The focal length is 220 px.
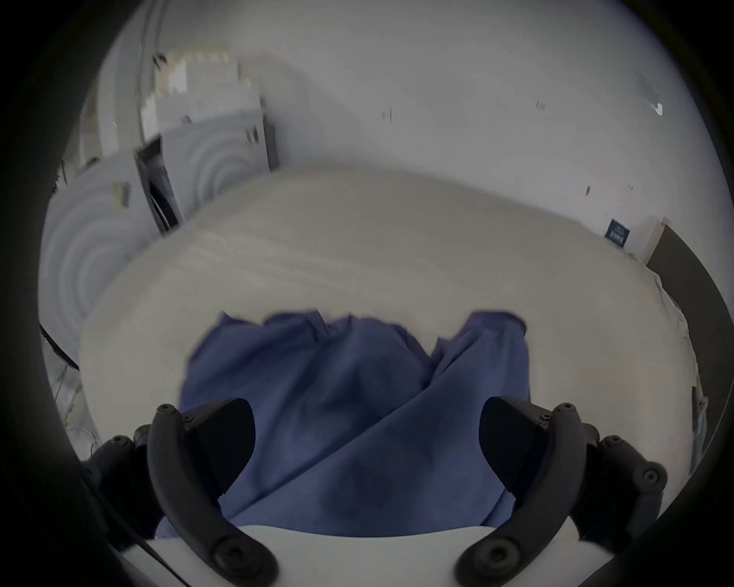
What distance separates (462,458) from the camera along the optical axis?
0.413 ft

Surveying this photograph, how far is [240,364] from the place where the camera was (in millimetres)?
168

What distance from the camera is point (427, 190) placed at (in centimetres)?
61.2

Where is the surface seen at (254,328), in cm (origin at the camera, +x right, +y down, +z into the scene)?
(-11.5, 3.4, 19.8)

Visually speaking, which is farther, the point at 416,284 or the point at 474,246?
the point at 474,246

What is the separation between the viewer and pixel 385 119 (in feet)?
2.420

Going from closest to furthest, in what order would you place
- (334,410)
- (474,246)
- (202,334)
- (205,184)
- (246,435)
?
1. (246,435)
2. (334,410)
3. (202,334)
4. (474,246)
5. (205,184)

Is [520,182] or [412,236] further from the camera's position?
[520,182]

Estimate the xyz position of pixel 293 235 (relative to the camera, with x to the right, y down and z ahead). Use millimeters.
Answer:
(-142, -112, 387)

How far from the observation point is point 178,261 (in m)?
0.338

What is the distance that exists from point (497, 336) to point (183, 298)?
0.449 meters

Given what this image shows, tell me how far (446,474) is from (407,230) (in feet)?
1.274

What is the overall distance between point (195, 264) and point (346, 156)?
0.876 meters

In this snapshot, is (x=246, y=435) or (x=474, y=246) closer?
(x=246, y=435)

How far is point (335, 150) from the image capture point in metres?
0.907

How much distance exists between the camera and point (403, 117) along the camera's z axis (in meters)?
0.711

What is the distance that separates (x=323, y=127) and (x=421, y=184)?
0.619 metres

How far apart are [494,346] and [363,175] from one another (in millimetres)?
710

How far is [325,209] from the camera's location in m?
0.471

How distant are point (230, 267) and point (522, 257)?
1.817ft

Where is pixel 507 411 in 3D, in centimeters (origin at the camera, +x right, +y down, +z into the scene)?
(5.5, 4.6, 6.5)

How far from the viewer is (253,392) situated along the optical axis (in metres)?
0.162

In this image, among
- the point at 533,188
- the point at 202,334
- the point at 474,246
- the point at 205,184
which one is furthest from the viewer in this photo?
the point at 533,188
